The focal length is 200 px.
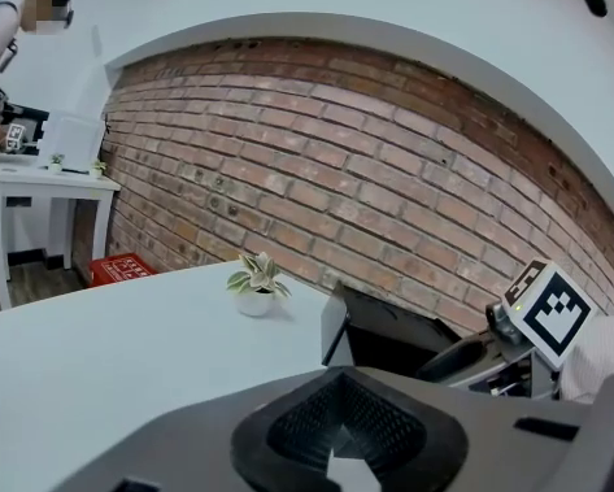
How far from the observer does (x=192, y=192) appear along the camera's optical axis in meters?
0.608

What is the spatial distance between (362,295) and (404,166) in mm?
336

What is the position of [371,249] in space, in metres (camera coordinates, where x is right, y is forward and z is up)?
(0.159, 0.462, -0.008)

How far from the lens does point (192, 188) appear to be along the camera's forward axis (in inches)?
23.92

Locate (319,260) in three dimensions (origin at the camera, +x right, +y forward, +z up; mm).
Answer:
(33, 498, -36)

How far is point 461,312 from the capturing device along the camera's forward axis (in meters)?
0.396

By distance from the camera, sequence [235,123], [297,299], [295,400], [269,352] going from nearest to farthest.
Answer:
[295,400] < [269,352] < [297,299] < [235,123]

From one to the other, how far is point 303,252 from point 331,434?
1.444 feet

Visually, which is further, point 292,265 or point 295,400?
point 292,265

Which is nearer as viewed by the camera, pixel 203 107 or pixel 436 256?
pixel 436 256

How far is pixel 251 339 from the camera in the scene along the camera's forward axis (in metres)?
0.233

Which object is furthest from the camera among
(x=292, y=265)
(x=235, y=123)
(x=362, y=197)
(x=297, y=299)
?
(x=235, y=123)

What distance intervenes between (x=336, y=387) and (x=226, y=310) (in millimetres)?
230

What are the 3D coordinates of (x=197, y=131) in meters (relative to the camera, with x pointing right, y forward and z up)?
(-0.382, 0.606, 0.395)

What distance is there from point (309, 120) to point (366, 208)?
0.963 feet

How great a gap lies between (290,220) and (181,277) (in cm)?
29.4

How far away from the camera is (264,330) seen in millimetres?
261

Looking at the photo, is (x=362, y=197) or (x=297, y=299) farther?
(x=362, y=197)

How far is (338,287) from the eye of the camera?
0.327m

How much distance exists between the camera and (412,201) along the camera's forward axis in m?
0.432

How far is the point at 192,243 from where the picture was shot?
61.2 cm

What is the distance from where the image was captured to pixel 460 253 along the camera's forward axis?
0.399 m

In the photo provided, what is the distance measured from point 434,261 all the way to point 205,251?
25.84 inches
